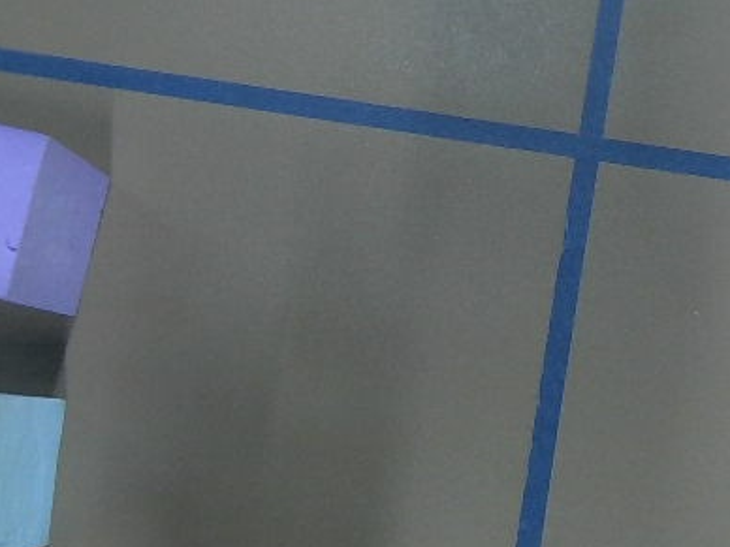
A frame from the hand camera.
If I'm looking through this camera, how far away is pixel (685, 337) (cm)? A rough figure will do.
Approx. 35 cm
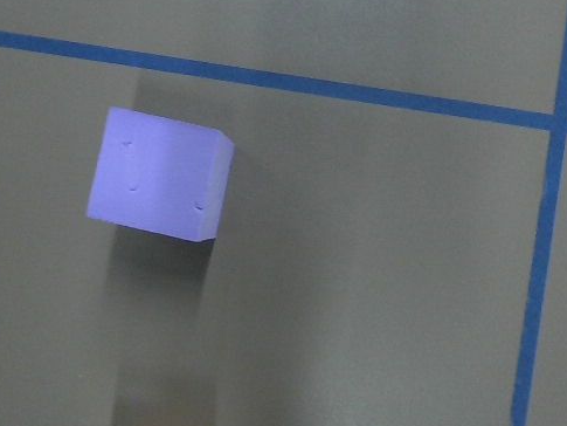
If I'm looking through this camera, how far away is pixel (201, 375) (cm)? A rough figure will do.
Approx. 36 cm
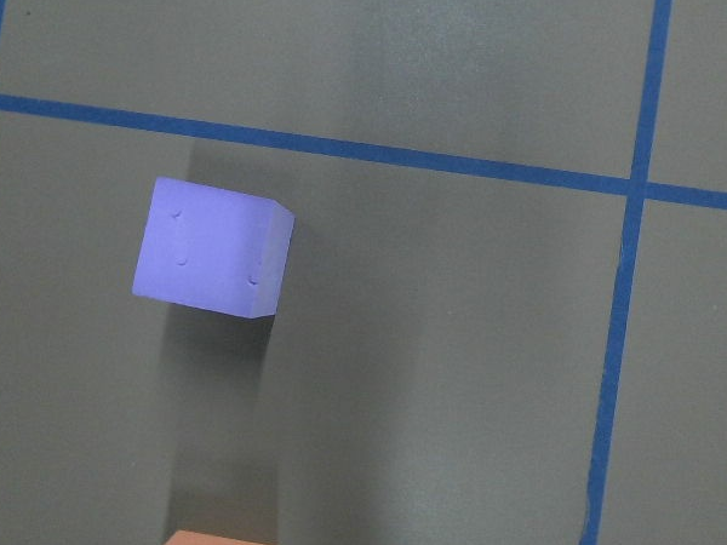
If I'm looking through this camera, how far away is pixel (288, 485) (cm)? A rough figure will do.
Approx. 33 cm
